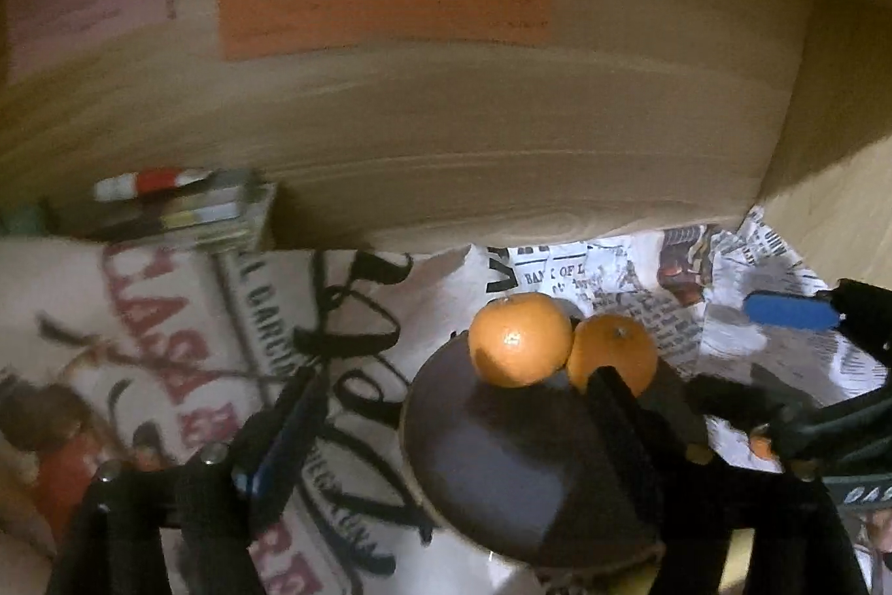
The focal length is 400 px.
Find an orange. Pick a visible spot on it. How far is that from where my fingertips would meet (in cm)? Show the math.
Where the fingertips would meet: at (456, 370), depth ~ 13.1 cm
Orange: at (520, 338), depth ~ 23.0 cm
Ahead = object depth - fingertip depth = 23.0 - 13.1 = 9.9 cm
Right of the fingertips ~ 3.7 cm
Down from the fingertips ~ 0.7 cm
Straight-line distance = sqrt(ahead**2 + right**2 + down**2) = sqrt(9.9**2 + 3.7**2 + 0.7**2) = 10.6 cm
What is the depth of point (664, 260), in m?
0.38
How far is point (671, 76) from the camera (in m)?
0.27
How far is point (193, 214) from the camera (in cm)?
18.9
